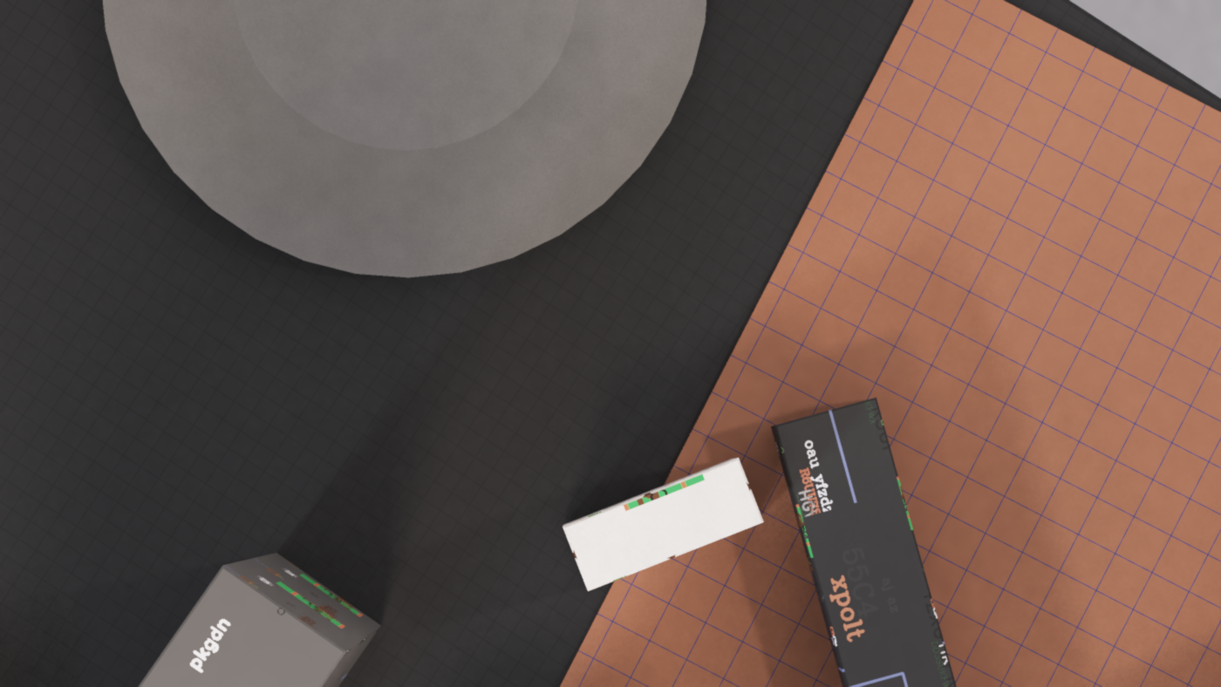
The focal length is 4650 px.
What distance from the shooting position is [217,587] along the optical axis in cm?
159.2

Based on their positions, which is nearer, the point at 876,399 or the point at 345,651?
the point at 345,651

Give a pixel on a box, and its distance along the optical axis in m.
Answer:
[663, 523], 1.809 m

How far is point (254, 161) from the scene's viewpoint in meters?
1.877

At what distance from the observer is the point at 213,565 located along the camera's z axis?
6.177 ft

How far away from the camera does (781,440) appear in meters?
1.847

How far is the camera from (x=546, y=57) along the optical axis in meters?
1.886

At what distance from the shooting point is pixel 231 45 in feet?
6.179

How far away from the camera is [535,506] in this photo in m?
1.885

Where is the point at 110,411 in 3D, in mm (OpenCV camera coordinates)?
(-203, 28, 1884)

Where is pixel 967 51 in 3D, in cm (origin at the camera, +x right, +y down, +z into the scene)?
(14.5, -11.8, 188.9)

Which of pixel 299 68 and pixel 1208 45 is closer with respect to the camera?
pixel 299 68

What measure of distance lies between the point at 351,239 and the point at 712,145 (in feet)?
0.496

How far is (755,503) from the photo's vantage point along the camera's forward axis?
1810mm

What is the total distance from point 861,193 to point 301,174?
0.744 feet

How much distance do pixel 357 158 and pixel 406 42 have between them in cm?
5.1

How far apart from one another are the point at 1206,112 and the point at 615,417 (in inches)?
10.63
